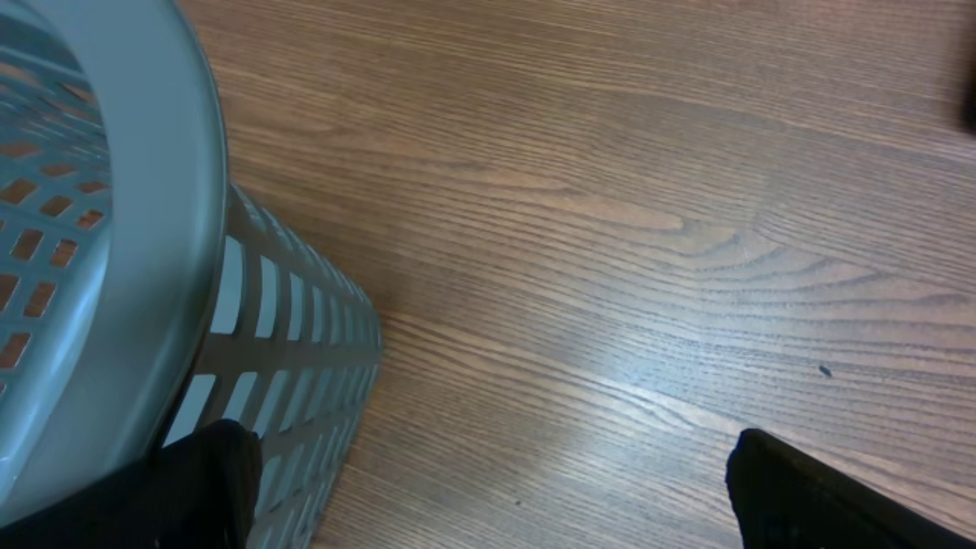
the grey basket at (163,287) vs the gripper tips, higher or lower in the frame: higher
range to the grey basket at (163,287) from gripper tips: 6.3 centimetres
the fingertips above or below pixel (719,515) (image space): above
